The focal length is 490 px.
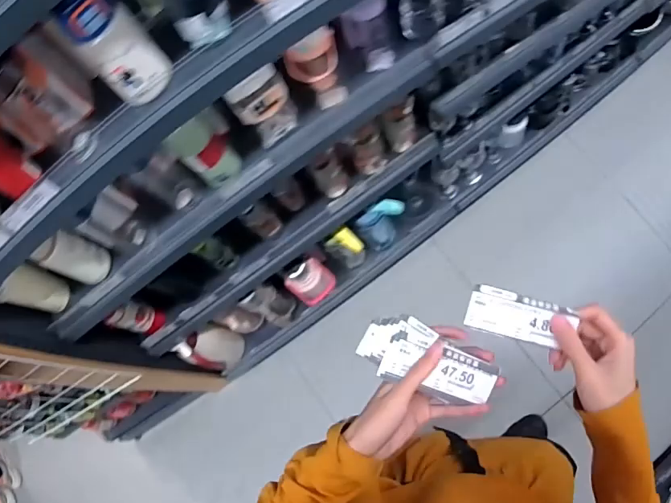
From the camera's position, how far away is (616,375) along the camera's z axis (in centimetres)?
36.4

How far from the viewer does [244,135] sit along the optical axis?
81.0 centimetres

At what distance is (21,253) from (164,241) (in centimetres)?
27.6

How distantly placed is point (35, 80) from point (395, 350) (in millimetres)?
524

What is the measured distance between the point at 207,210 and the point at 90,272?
25.4 centimetres

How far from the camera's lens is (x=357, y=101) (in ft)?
2.70

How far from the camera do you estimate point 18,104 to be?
50.9 centimetres

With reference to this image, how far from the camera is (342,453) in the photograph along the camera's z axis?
1.321 feet

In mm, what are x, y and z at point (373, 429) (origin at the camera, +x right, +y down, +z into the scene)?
(28, 152, 399)

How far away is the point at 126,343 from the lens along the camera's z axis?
1145 millimetres

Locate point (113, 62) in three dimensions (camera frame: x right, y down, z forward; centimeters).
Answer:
(-26.4, -20.7, 50.2)

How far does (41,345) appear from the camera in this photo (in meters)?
1.05

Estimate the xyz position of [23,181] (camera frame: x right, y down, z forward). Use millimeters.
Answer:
(-413, -72, 549)

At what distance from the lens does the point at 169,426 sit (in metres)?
1.69

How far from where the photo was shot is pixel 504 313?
415mm
